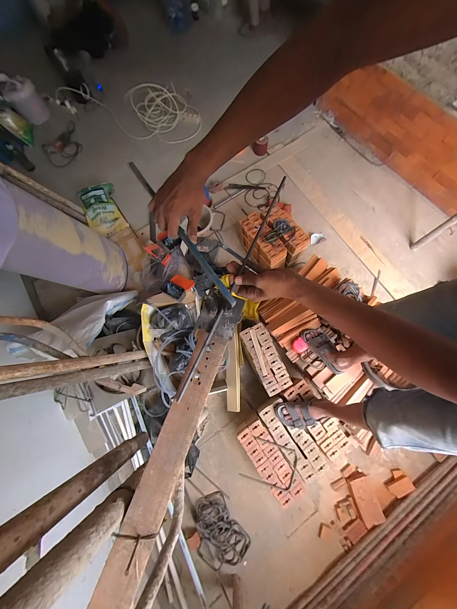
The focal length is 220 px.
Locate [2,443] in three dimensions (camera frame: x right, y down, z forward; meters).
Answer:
(-0.901, 0.553, 0.880)

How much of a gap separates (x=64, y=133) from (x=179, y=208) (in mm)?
2378

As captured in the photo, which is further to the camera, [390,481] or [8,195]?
[390,481]

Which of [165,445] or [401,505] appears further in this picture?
[401,505]

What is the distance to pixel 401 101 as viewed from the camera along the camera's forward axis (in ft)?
4.95

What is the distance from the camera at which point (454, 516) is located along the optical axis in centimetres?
105.3

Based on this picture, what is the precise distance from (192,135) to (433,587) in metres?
3.06

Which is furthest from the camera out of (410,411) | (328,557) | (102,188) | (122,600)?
(102,188)

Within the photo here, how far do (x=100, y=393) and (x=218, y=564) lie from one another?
38.83 inches

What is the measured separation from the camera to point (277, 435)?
3.332 ft

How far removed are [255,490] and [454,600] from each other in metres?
0.83

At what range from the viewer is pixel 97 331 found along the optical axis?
42.74 inches

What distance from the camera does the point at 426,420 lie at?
0.49m

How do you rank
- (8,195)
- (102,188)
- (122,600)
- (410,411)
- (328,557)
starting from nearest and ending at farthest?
1. (122,600)
2. (410,411)
3. (8,195)
4. (328,557)
5. (102,188)

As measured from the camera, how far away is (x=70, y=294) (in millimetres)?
1596

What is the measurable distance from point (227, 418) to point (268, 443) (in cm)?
30.8

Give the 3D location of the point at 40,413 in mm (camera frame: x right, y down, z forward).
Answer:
(-875, 504, 1026)

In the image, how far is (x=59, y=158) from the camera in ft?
5.95

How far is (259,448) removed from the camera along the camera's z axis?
1004 millimetres

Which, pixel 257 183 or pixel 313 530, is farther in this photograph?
pixel 257 183

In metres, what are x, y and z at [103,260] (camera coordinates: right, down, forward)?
(-0.700, -0.245, 1.234)

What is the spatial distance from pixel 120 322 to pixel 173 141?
160.2 centimetres

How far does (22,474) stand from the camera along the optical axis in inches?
33.57
